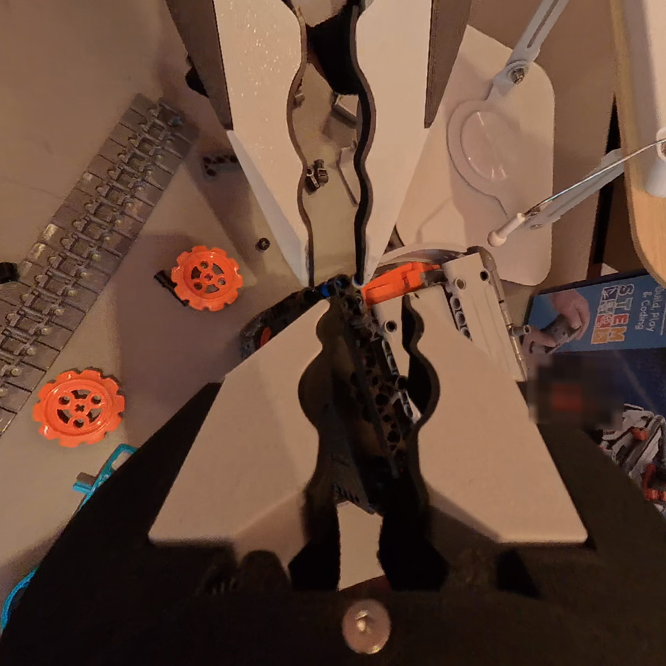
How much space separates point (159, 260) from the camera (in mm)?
263

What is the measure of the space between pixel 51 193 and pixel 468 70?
0.340 metres

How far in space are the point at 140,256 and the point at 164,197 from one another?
4.0cm

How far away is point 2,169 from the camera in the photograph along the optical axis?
24.2cm

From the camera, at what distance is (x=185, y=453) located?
3.09 inches

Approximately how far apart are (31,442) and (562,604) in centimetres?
26.1

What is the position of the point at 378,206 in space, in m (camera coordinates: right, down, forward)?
(0.019, -0.048, 0.158)

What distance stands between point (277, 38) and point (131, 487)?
0.434 feet

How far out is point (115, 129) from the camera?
0.261m

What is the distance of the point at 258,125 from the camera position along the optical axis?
142 mm

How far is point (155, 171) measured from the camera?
0.267 m

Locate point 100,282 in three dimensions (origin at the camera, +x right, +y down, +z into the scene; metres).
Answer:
(-0.130, -0.028, 0.250)

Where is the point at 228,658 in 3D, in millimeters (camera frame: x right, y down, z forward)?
(-11, 37, 47)

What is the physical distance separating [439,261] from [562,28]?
400 millimetres

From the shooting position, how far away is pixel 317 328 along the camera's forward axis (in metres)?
0.114

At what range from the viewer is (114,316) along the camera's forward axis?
0.252 metres

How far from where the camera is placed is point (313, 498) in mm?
70

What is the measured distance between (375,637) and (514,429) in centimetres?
4.5
